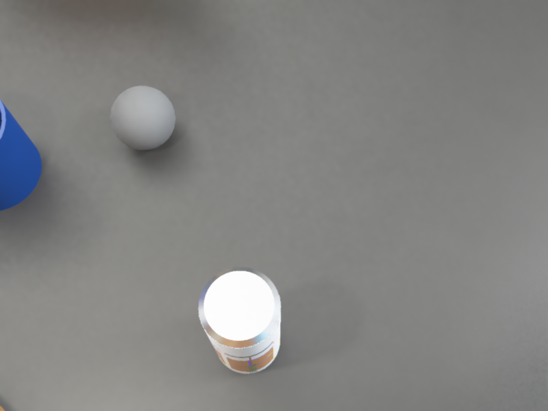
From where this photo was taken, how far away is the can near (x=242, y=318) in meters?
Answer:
0.425
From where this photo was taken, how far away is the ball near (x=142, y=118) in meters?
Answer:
0.569
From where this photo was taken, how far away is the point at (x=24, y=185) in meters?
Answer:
0.586
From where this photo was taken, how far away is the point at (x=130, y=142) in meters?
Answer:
0.583
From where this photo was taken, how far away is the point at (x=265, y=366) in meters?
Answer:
0.531
